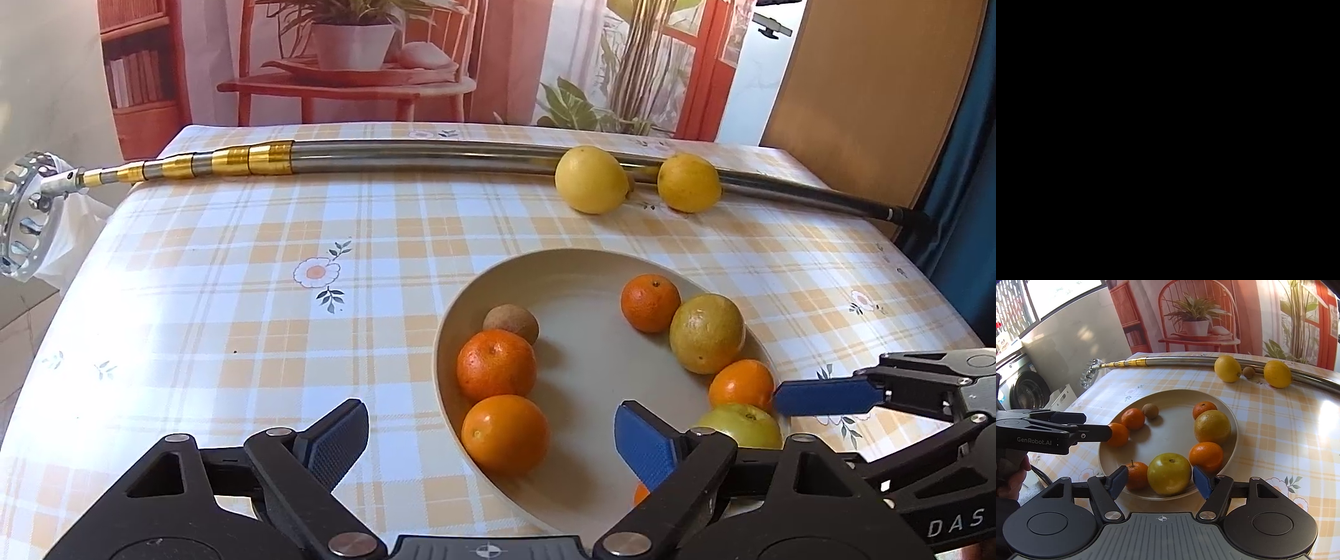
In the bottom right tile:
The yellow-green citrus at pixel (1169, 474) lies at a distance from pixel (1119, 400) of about 11.0 in.
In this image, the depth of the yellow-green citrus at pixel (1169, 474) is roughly 5.4 in.
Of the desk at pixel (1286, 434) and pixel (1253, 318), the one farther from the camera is pixel (1253, 318).
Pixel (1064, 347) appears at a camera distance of 42.7 in.
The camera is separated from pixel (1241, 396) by 10.8 in.
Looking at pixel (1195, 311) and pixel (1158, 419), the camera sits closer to pixel (1158, 419).
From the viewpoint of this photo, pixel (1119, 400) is 14.6 in away.
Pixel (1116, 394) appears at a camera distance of 15.7 in.
